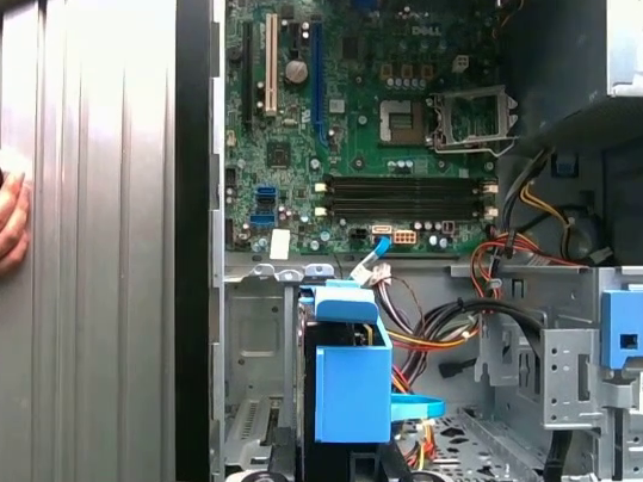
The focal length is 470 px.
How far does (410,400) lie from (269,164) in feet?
0.781

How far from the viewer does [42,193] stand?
1.406 feet

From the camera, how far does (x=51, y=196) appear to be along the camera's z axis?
429 millimetres

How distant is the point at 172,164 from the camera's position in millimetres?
436

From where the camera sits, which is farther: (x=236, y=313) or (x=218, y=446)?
(x=236, y=313)

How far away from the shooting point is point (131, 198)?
1.419 ft

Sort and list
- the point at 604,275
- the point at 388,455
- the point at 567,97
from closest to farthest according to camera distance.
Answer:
the point at 388,455, the point at 604,275, the point at 567,97

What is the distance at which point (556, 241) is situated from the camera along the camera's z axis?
1.453 ft

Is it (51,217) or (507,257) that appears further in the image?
(51,217)

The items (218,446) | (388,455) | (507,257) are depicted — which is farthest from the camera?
(507,257)

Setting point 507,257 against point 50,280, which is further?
point 50,280

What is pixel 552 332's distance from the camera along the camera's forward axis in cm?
28.2

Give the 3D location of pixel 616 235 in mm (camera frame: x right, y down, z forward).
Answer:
(264, -5, 428)

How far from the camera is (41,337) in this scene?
1.383 feet

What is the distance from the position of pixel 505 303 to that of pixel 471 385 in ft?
0.385

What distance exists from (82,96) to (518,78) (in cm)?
39.1

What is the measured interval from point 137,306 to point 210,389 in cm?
20.1

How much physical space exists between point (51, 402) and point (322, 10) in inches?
17.18

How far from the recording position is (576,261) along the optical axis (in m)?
0.430

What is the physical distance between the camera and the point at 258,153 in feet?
1.386

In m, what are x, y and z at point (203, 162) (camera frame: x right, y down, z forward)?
(-0.066, -0.043, 0.263)

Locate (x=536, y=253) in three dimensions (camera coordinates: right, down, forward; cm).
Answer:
(17.6, 1.1, 39.0)

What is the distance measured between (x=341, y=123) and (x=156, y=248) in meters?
0.204
